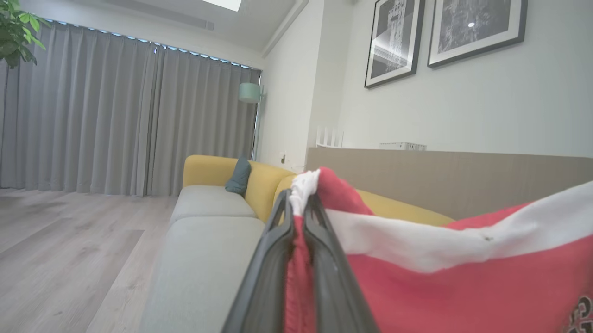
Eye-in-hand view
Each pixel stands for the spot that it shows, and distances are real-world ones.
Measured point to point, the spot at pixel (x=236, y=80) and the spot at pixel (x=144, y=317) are 12 ft apart.
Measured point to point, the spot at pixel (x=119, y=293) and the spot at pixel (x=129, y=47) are 11 ft apart.
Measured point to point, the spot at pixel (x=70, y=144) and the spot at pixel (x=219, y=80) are 7 ft apart.
